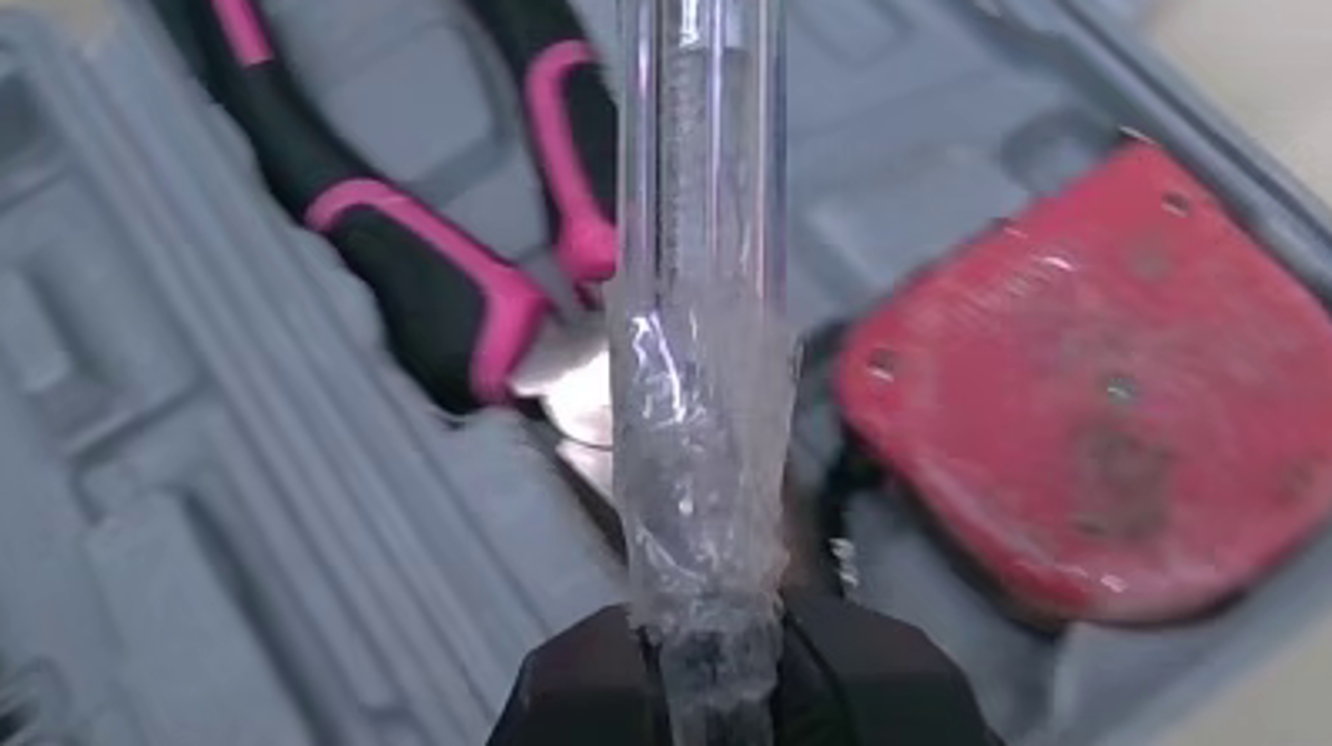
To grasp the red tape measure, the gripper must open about 6 cm.
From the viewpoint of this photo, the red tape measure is 16 cm away.
